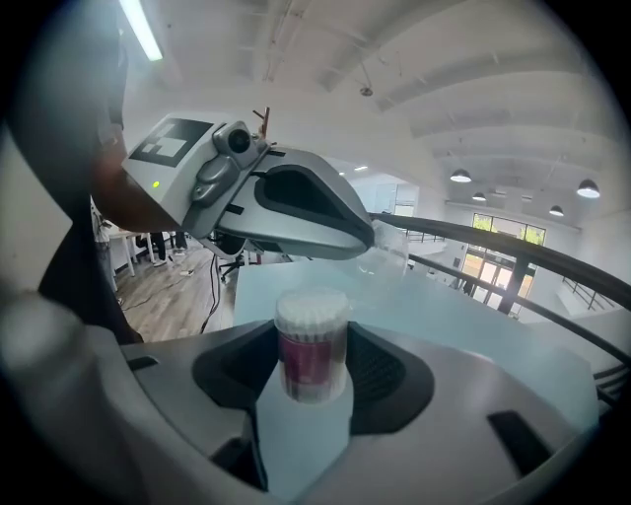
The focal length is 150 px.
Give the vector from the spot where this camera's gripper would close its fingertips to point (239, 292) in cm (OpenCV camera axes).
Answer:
(-24.8, 10.0, 35.8)

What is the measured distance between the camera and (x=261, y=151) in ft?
0.375

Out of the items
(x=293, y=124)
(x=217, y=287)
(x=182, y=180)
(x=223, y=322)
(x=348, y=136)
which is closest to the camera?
(x=182, y=180)

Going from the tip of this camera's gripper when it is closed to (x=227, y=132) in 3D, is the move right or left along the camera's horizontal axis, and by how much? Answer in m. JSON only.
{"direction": "left", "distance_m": 0.057}

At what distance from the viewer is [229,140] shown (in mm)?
88

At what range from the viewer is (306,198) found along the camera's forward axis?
5.15 inches

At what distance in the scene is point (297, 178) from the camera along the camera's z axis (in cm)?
12.2

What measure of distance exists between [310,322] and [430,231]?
933 millimetres

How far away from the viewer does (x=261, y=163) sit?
11.5 cm

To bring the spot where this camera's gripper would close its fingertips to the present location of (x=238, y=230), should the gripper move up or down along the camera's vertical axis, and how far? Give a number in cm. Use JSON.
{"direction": "up", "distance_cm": 6.5}

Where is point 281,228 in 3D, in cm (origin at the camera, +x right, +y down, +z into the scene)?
(-2.2, -1.3, 9.9)

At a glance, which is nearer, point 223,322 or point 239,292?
point 239,292

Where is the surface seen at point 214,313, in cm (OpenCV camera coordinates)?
(-103.2, 68.1, 130.5)

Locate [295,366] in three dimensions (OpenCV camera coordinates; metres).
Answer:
(-0.013, 0.080, 0.084)

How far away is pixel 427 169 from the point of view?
13.675 feet

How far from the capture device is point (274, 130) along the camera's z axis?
2.466m

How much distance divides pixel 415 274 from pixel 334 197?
78.7 centimetres

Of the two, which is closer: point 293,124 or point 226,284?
point 226,284

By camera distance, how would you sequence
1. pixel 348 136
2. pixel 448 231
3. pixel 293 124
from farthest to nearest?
pixel 348 136 > pixel 293 124 > pixel 448 231

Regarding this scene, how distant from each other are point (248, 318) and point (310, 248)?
35.4cm

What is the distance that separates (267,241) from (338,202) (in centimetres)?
6.0

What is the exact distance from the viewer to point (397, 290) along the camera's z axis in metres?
0.537

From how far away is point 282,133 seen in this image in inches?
100.63

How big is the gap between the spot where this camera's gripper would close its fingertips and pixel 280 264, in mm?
639

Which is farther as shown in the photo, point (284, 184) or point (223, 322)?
point (223, 322)

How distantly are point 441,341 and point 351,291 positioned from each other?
32.3cm

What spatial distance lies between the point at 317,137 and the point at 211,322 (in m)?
3.737
